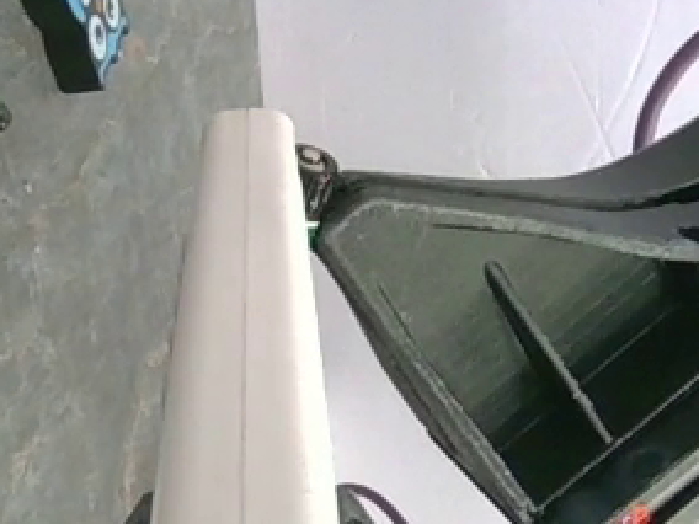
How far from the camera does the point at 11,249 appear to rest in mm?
382

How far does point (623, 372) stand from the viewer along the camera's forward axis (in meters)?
0.23

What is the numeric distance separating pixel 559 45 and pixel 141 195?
0.37 m

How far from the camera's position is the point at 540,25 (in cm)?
77.7

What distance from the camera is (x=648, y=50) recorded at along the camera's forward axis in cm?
77.1

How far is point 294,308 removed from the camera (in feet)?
0.41

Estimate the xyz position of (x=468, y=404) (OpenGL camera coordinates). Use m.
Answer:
(0.023, -0.029, -0.211)

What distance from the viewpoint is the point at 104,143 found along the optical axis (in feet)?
1.57

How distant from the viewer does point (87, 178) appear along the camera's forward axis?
0.45 m

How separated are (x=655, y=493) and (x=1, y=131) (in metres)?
0.27

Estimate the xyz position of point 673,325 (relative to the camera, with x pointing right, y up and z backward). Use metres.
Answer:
(0.067, -0.014, -0.227)

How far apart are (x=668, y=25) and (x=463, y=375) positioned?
2.026ft

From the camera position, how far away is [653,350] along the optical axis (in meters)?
0.23

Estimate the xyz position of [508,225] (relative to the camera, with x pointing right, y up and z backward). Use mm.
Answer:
(28, 6, -197)

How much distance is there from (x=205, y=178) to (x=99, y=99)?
0.33 meters

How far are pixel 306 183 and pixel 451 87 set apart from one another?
620mm

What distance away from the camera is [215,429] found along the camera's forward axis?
0.10 m
